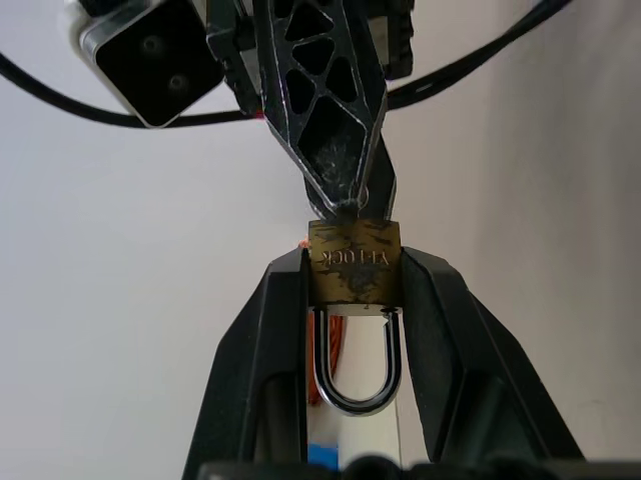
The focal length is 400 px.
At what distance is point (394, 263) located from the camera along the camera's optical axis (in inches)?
3.65

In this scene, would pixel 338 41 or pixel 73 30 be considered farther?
pixel 73 30

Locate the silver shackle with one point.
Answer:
(353, 373)

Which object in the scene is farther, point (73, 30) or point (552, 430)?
point (73, 30)

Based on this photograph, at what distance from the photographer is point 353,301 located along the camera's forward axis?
8.6 cm

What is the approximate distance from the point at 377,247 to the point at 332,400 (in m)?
0.037

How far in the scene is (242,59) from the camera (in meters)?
0.125

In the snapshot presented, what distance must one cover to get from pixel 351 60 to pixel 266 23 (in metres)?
0.023

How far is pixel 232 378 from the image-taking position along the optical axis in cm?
6.1

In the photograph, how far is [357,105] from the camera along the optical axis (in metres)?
0.086

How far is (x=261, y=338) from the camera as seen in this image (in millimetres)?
64

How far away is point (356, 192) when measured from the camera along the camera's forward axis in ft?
0.306

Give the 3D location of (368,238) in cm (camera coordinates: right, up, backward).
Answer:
(1.1, 0.1, -9.2)

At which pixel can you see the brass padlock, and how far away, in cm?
(353, 262), 9.0 cm

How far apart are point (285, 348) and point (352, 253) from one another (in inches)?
1.34

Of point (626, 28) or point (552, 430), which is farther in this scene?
point (626, 28)

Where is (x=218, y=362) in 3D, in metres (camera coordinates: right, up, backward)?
(-0.017, -0.020, -0.064)

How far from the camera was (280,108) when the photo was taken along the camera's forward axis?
8.7 centimetres
